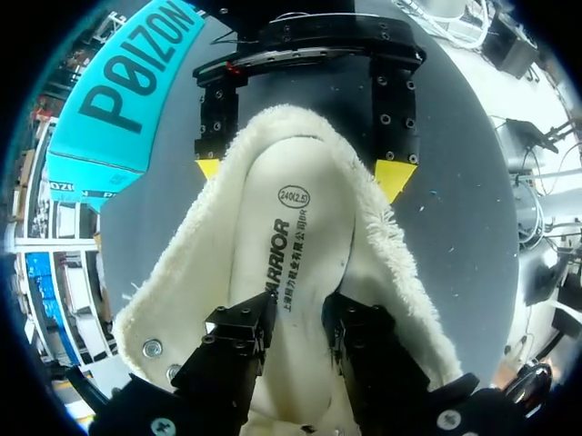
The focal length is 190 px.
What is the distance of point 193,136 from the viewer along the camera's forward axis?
0.514 ft

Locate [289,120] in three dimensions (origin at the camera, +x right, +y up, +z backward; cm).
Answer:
(-0.4, 5.0, -8.3)

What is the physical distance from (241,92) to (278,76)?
0.037m

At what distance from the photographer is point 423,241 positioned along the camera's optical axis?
3.91 inches

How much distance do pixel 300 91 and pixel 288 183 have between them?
0.280 feet

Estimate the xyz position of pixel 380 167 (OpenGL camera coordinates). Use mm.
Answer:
(36, 24, -74)

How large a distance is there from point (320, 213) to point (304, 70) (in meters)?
0.128

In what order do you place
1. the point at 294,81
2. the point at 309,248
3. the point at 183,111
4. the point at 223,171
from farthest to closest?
the point at 183,111
the point at 294,81
the point at 309,248
the point at 223,171

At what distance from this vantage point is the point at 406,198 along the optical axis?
10.3 centimetres

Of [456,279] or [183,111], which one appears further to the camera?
[183,111]

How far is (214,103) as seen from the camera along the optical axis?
0.087m

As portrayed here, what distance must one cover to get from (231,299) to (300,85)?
0.533ft

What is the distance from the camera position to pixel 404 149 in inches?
2.73

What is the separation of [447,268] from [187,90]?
317 mm

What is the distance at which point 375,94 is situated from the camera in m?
0.067

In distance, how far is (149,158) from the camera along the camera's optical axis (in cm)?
18.2

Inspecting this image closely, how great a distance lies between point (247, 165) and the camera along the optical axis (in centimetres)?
9.9

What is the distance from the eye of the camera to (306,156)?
0.097m

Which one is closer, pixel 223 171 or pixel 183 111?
pixel 223 171

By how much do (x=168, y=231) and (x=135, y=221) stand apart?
3.57 inches

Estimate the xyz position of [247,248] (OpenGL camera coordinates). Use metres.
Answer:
(-0.028, -0.014, -0.105)

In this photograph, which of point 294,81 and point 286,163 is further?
point 294,81

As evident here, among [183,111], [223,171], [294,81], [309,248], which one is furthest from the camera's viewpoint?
[183,111]
